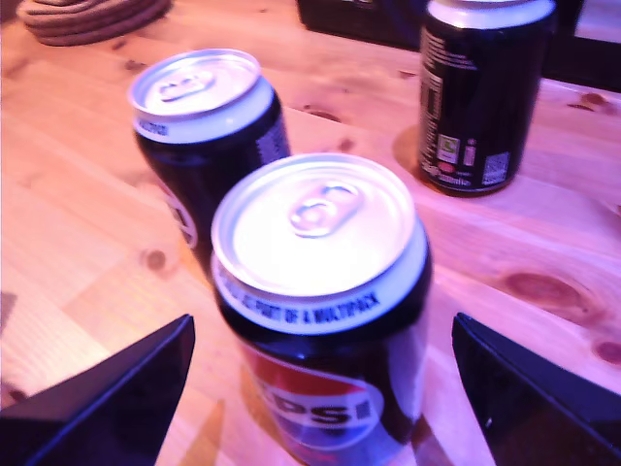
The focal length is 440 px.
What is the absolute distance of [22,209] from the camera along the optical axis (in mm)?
328

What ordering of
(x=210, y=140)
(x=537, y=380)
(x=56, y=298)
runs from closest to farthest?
(x=537, y=380) < (x=210, y=140) < (x=56, y=298)

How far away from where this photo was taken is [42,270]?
28.1cm

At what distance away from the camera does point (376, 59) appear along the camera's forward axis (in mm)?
422

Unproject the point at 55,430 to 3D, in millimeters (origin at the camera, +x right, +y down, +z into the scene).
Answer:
(-43, 32, 73)

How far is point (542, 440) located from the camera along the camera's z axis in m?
0.090

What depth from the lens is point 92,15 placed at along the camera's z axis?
21.07 inches

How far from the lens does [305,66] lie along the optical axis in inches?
16.96

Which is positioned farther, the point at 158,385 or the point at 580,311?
the point at 580,311

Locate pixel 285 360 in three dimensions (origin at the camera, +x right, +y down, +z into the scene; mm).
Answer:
(-8, 31, 108)

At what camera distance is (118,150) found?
1.201 feet

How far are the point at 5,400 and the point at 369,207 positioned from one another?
0.717ft

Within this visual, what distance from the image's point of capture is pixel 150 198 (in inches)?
12.48

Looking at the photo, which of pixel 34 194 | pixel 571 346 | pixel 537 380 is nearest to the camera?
pixel 537 380

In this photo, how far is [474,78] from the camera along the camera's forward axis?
0.221 metres

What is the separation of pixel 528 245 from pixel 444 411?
0.109m

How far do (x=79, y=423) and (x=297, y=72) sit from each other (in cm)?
39.6

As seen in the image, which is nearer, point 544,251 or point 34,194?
point 544,251

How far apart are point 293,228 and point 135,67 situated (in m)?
0.449

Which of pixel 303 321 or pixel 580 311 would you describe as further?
pixel 580 311

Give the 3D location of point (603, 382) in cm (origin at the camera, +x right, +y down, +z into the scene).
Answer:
(12.3, 6.3, 19.0)

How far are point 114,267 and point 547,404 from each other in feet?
0.833
